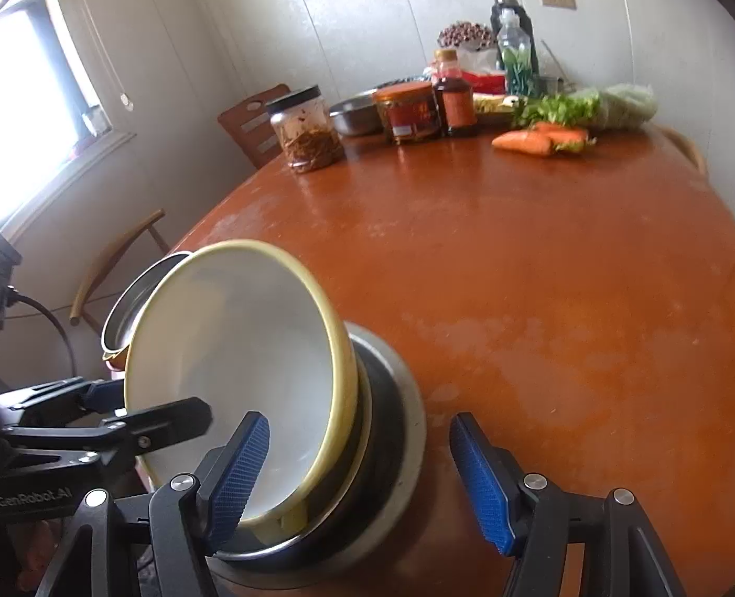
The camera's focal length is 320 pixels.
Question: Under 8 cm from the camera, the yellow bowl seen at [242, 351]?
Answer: no

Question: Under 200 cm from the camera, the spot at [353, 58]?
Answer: yes

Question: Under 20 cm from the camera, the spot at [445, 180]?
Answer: no

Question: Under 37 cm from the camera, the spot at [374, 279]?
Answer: yes

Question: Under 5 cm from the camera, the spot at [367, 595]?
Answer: no

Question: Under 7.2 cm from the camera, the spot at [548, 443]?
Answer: no

